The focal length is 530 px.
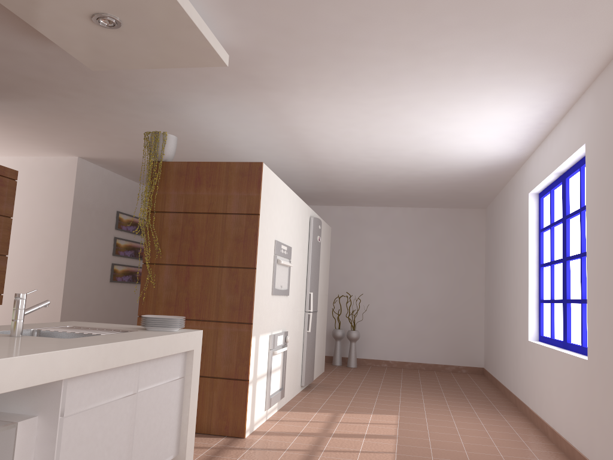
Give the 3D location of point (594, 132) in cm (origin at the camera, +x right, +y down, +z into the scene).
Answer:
(185, -63, 341)

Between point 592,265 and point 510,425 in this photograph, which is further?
point 510,425

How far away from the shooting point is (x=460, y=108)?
403 centimetres

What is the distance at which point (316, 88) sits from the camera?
381cm

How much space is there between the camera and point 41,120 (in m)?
4.92

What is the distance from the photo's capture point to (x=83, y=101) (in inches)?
171

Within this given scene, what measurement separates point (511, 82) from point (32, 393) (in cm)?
325

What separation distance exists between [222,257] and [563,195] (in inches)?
112

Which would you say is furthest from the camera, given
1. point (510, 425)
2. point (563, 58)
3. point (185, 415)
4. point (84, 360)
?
point (510, 425)

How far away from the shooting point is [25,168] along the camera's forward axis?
6357mm

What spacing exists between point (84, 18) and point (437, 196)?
564 centimetres

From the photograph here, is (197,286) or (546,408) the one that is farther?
(546,408)

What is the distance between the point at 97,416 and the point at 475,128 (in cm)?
366

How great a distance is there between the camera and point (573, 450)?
359 centimetres

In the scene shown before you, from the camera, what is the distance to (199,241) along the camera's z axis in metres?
4.00

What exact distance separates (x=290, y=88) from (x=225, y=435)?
8.27ft

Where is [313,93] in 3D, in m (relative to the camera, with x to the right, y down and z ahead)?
(0.05, -1.00, 3.90)

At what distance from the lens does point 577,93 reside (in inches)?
143

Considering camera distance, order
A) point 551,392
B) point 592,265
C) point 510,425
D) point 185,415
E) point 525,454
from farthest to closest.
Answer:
point 510,425 → point 551,392 → point 525,454 → point 592,265 → point 185,415

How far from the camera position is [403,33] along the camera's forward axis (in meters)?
2.96

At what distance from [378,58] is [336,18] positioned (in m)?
0.53

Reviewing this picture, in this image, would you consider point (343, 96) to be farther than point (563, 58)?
Yes

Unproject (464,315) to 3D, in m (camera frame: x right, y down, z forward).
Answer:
(2.41, 1.30, 8.06)
